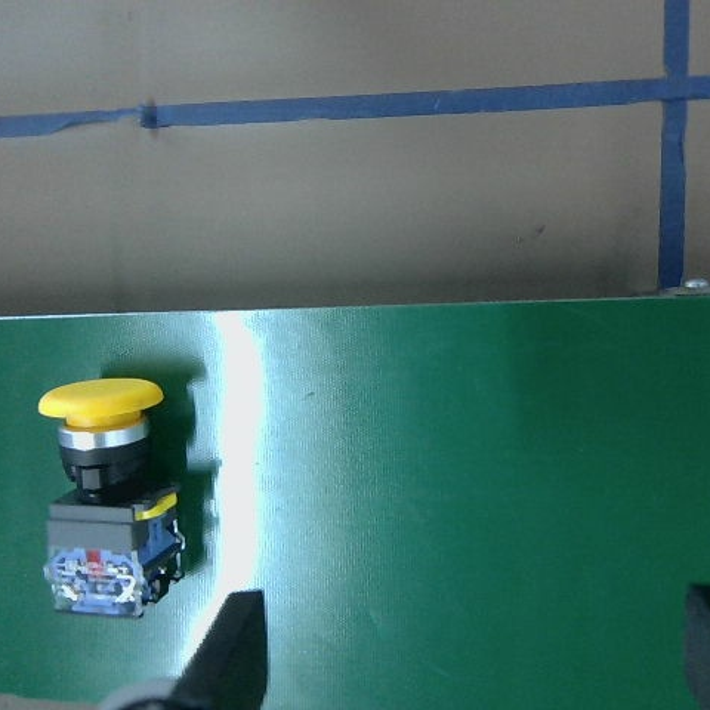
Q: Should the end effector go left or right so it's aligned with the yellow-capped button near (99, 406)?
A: left
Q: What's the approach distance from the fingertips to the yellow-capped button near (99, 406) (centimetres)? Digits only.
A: 7.9
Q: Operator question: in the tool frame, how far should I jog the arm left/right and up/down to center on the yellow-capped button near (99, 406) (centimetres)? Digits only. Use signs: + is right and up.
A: -12.2, 3.2
